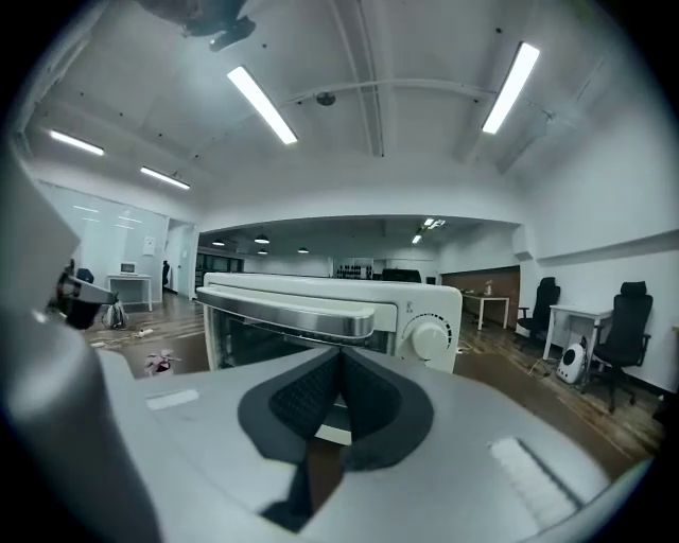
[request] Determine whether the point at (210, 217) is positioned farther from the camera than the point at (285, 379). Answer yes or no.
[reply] yes
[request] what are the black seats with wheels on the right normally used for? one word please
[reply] sitting
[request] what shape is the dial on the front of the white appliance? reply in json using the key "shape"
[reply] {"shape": "round"}
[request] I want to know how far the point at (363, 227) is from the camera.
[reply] approximately 412 cm
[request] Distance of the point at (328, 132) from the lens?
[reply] approximately 211 cm
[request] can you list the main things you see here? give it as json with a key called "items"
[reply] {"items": ["white appliance with a handle and dial", "gripper fingers", "office chairs", "tables", "ceiling lights"]}
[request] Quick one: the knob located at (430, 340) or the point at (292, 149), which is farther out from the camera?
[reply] the point at (292, 149)
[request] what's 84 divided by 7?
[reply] it's 12
